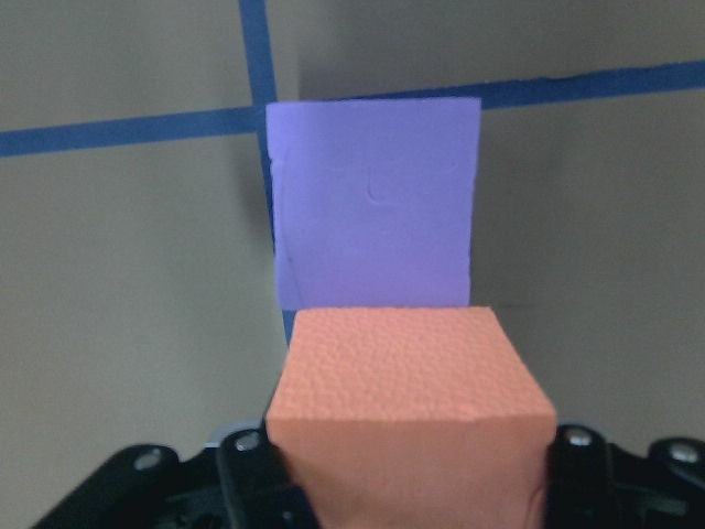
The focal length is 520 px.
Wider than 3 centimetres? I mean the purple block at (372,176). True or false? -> True
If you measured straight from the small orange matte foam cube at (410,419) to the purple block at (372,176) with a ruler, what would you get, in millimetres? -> 68
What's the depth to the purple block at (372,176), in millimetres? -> 144
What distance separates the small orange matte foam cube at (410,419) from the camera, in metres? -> 0.10
